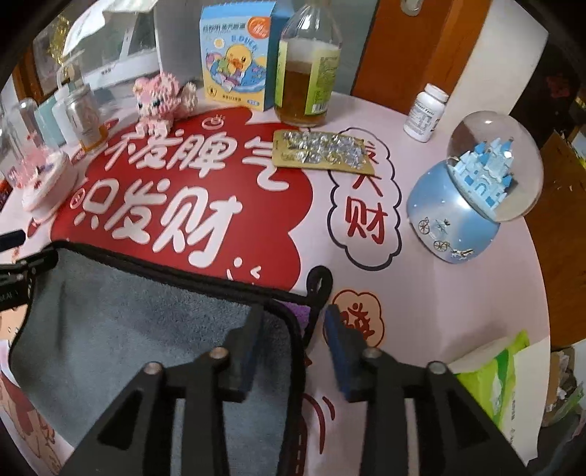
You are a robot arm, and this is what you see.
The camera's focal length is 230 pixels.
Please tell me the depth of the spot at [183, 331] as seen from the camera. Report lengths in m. 0.14 m
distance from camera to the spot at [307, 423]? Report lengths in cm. 12 cm
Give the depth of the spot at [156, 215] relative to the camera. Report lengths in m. 0.18 m
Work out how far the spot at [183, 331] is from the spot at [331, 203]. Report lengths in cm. 17 cm
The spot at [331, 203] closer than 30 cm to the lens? Yes
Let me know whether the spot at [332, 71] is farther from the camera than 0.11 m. Yes
